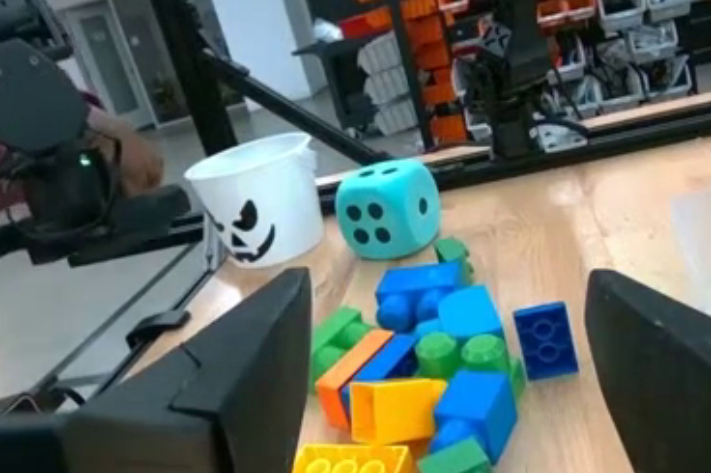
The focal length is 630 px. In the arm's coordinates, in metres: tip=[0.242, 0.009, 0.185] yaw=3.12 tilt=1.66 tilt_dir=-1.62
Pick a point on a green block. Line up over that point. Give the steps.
Green block: pixel (455, 472)
Where the gripper would land: below the picture
Offset right in the picture ≈ -0.024 m
Offset up in the picture ≈ 0.152 m
Picture right, in the arm's axes = (cos(yaw), sin(yaw)) = (cos(3.12), sin(3.12)) = (-1.000, 0.022)
Picture up, in the arm's axes = (-sin(yaw), cos(yaw)) = (-0.022, -1.000)
Move = offset right × picture right + offset up × picture up = -0.024 × (-1.000, 0.022) + 0.152 × (-0.022, -1.000) = (0.021, -0.153) m
Goal = tip + move = (0.242, 0.009) + (0.021, -0.153) = (0.263, -0.144) m
Length of the move = √(0.021² + (-0.153)²) = 0.154 m
Already lined up (within 0.02 m)? 0.154 ≥ 0.02, so no
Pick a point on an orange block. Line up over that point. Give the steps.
Orange block: pixel (346, 367)
Where the gripper would land: below the picture
Offset right in the picture ≈ -0.084 m
Offset up in the picture ≈ 0.253 m
Picture right, in the arm's axes = (cos(yaw), sin(yaw)) = (cos(3.12), sin(3.12)) = (-1.000, 0.022)
Picture up, in the arm's axes = (-sin(yaw), cos(yaw)) = (-0.022, -1.000)
Move = offset right × picture right + offset up × picture up = -0.084 × (-1.000, 0.022) + 0.253 × (-0.022, -1.000) = (0.078, -0.255) m
Goal = tip + move = (0.242, 0.009) + (0.078, -0.255) = (0.320, -0.246) m
Length of the move = √(0.078² + (-0.255)²) = 0.267 m
Already lined up (within 0.02 m)? 0.267 ≥ 0.02, so no
